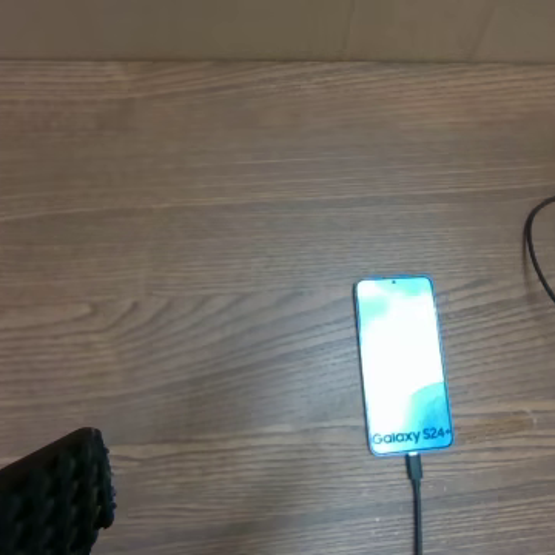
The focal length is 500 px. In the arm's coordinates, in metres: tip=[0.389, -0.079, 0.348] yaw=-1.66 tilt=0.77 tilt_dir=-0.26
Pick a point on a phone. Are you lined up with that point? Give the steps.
Phone: at (403, 369)
Spot straight below the gripper: (281, 439)
Offset right in the picture ≈ 0.106 m
Offset up in the picture ≈ 0.062 m
Picture right, in the arm's axes = (cos(yaw), sin(yaw)) = (cos(-1.66), sin(-1.66)) = (-0.089, -0.996)
Picture up, in the arm's axes = (-sin(yaw), cos(yaw)) = (0.996, -0.089)
Move = offset right × picture right + offset up × picture up = 0.106 × (-0.089, -0.996) + 0.062 × (0.996, -0.089) = (0.052, -0.111) m
Target = tip + move = (0.389, -0.079) + (0.052, -0.111) = (0.441, -0.190) m
Length of the move = √(0.052² + (-0.111)²) = 0.123 m
Lined up (within 0.02 m)? 0.123 ≥ 0.02, so no
